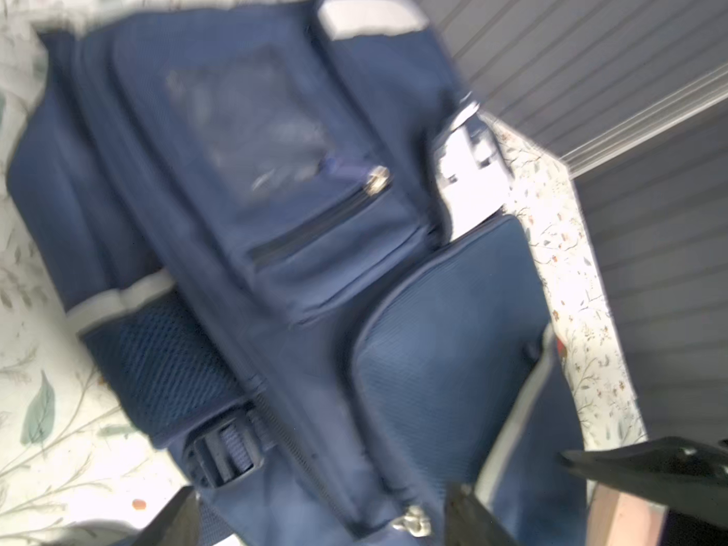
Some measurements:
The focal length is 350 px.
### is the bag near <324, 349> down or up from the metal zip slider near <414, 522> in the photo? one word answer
up

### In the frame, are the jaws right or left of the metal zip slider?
left

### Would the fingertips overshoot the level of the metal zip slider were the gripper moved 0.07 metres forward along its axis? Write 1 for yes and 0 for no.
1

